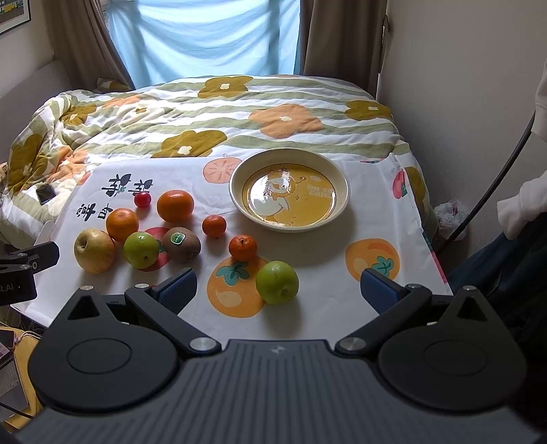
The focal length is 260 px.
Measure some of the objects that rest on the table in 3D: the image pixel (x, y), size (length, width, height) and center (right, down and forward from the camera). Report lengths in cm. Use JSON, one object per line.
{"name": "green apple", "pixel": [277, 282], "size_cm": [4.6, 4.5, 4.8], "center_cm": [0.4, 8.2, 30.8]}
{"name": "green apple", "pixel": [94, 252], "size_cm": [6.5, 5.2, 6.0], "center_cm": [-26.6, 5.5, 32.0]}
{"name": "green apple", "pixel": [141, 249], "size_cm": [4.8, 4.4, 4.7], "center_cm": [-18.8, 4.8, 33.4]}
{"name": "brown kiwi", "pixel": [181, 244], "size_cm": [5.4, 4.3, 3.7], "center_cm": [-13.0, 3.8, 34.8]}
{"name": "orange fruit", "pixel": [242, 248], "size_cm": [3.6, 2.6, 3.0], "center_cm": [-4.2, 3.9, 35.3]}
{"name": "orange fruit", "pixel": [214, 226], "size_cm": [3.2, 2.5, 2.8], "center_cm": [-8.7, 1.1, 37.6]}
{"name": "orange fruit", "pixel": [174, 206], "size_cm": [6.0, 4.0, 4.5], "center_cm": [-15.4, -1.8, 38.7]}
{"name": "yellow bowl", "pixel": [284, 190], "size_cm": [18.5, 18.3, 2.5], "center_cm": [2.8, -5.9, 43.4]}

